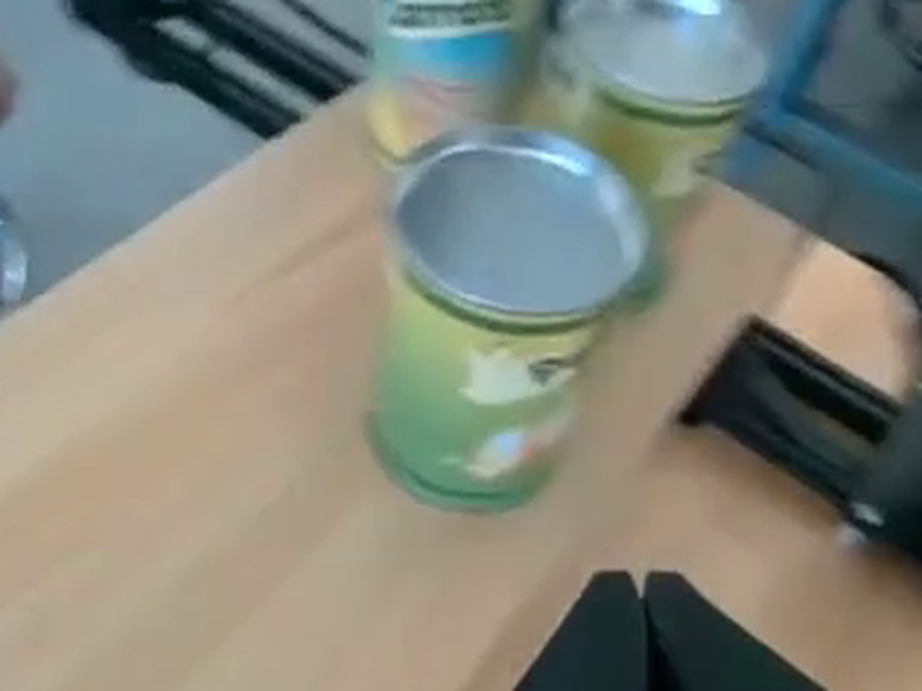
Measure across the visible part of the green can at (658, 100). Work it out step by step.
Actual span: about 6.3 cm
Edges: (556, 35), (726, 144)
Span in the image = sqrt((726 - 556)^2 + (144 - 35)^2) = 202 px
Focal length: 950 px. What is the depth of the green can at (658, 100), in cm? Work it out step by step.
Distance = focal length * actual span / span in the image = 950 * 6.3 / 202 = 29.6 cm
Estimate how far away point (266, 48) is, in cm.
61.2
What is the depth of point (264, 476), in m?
0.297
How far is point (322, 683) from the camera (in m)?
0.265
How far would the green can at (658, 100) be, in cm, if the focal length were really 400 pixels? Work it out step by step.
Distance = focal length * actual span / span in the image = 400 * 6.3 / 202 = 12.5 cm
